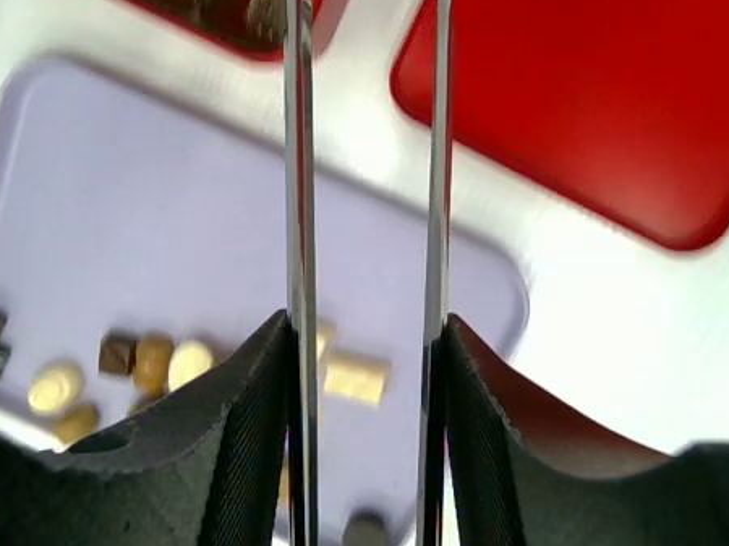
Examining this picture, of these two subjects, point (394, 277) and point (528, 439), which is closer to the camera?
point (528, 439)

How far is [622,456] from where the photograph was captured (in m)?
0.07

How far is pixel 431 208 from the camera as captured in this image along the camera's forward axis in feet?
1.09

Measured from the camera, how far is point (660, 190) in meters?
0.31

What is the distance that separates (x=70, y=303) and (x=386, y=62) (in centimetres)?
23.3

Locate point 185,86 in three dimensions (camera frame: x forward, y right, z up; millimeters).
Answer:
(334, -95, 99)

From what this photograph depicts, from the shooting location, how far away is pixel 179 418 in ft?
0.29

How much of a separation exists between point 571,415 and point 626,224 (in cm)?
26.0

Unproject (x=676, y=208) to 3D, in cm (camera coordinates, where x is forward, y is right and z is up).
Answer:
(31.6, 15.8, 3.3)

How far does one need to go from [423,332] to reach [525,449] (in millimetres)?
249

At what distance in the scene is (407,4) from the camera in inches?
12.05

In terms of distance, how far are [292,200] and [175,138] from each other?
0.07 metres

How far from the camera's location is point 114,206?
1.175 ft

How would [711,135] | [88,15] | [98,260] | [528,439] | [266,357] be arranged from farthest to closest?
[98,260], [88,15], [711,135], [266,357], [528,439]

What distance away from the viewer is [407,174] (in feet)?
1.09

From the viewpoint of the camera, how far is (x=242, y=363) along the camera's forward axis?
0.11 meters

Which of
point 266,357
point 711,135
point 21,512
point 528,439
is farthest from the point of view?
point 711,135

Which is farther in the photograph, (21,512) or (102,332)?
(102,332)

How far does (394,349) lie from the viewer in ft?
1.18

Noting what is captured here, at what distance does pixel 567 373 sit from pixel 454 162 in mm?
134

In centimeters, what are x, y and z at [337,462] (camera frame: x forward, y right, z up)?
(38.7, -1.6, -11.4)

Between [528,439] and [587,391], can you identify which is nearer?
[528,439]

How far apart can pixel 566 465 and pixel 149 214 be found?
32.7 cm
